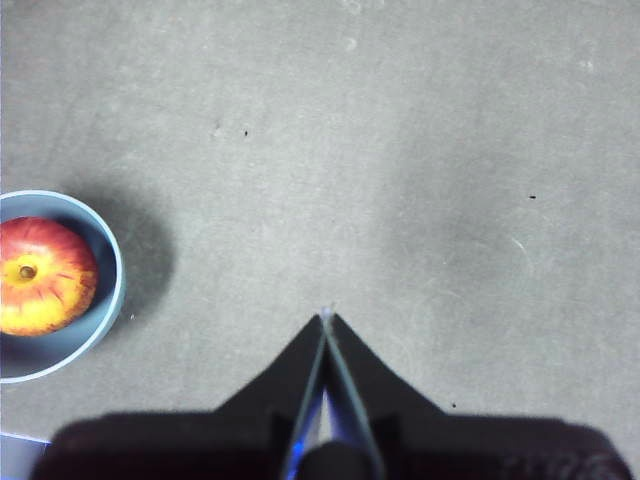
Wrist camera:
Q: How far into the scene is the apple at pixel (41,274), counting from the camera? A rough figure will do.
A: The distance between the lens and the apple at pixel (41,274) is 11 in.
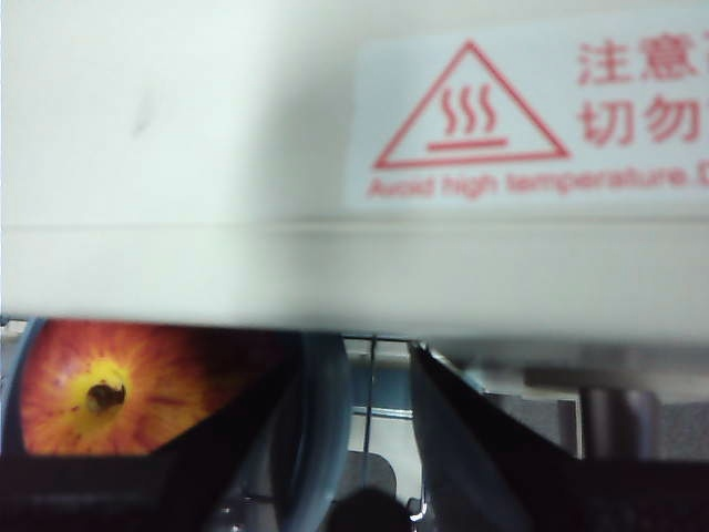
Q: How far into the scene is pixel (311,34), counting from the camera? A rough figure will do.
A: The distance between the lens and pixel (311,34) is 3 in.
